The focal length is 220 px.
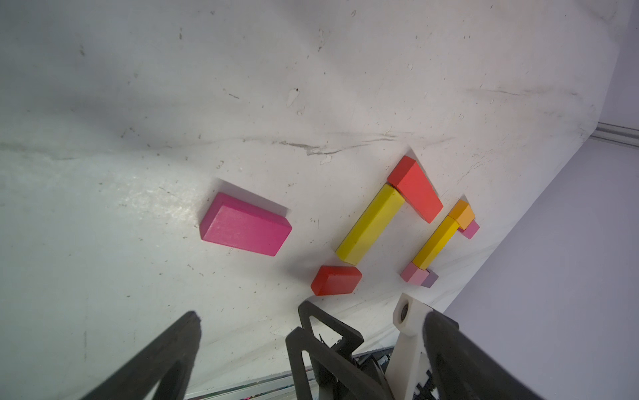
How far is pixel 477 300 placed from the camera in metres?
0.682

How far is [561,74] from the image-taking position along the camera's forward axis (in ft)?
1.077

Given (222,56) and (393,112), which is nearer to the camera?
(222,56)

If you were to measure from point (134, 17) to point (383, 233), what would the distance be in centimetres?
27.5

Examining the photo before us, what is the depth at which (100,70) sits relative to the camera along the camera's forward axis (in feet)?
0.322

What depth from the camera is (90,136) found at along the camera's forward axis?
0.106 m

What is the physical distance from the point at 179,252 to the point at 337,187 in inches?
5.19

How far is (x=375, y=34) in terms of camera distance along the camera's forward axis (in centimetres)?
15.5

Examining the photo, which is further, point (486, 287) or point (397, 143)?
point (486, 287)

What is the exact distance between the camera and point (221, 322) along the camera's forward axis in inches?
8.25

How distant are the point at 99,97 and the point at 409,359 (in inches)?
10.58

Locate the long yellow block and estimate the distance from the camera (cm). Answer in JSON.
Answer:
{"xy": [369, 224], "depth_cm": 23.2}

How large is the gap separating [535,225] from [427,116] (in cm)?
68.3

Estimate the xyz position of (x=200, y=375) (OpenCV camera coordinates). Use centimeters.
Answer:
(-11.7, 17.2, 23.1)

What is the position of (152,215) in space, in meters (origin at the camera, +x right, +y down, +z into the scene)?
(-0.098, 0.010, 0.136)

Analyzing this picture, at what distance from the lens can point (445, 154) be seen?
271 mm

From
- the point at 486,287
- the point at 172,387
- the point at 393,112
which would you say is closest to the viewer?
the point at 172,387

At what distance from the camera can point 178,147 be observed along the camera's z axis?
4.99 inches
